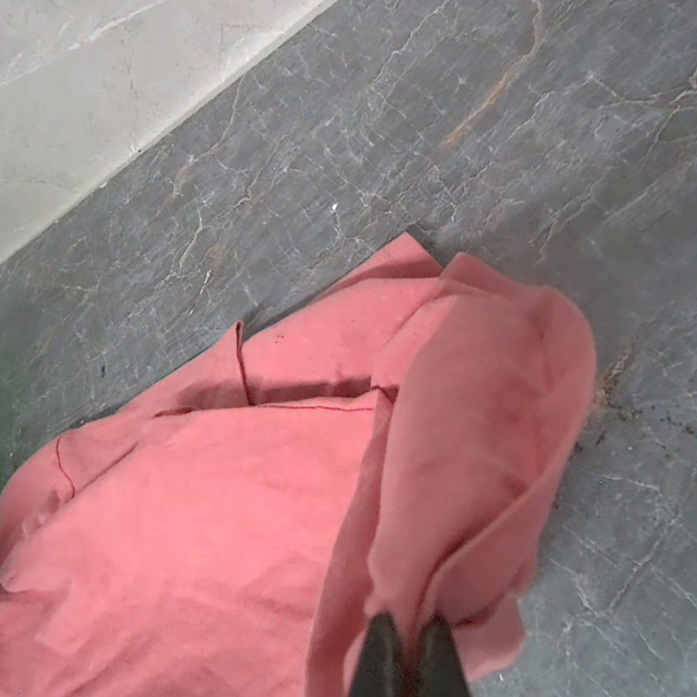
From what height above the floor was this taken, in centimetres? ~26.4cm
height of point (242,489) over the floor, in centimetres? ~2.3cm
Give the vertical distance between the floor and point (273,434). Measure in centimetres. ~2.4cm
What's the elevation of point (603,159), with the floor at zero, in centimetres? ~0.0cm
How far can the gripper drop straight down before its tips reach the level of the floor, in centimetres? ~16.9cm
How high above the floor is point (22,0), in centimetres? ~11.5cm
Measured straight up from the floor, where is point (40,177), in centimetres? ~1.8cm
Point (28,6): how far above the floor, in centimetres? ~11.0cm
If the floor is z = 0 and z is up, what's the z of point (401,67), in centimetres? ~0.0cm
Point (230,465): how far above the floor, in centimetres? ~2.6cm
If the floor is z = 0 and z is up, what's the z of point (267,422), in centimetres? ~2.4cm
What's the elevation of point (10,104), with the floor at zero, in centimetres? ~7.5cm
